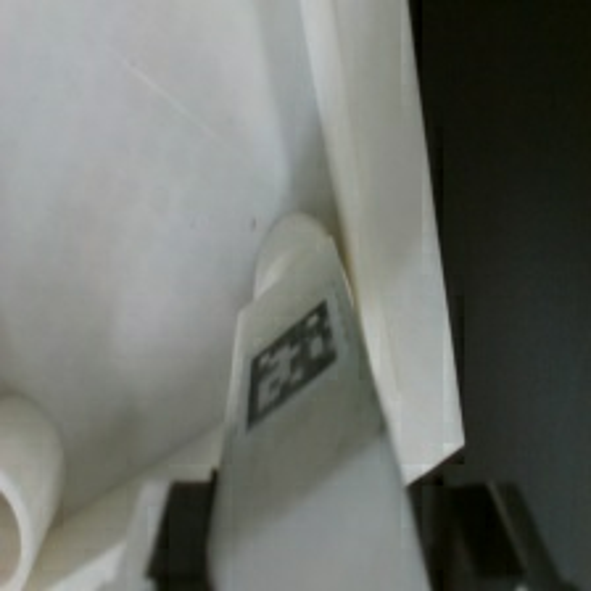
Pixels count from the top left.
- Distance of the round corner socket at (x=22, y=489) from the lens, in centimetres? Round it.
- 14 centimetres
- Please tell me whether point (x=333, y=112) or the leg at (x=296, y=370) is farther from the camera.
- point (x=333, y=112)
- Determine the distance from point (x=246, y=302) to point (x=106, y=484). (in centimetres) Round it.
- 7 centimetres
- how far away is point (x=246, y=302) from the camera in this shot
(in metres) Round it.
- 0.16 metres
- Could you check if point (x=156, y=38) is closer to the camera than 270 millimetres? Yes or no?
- yes
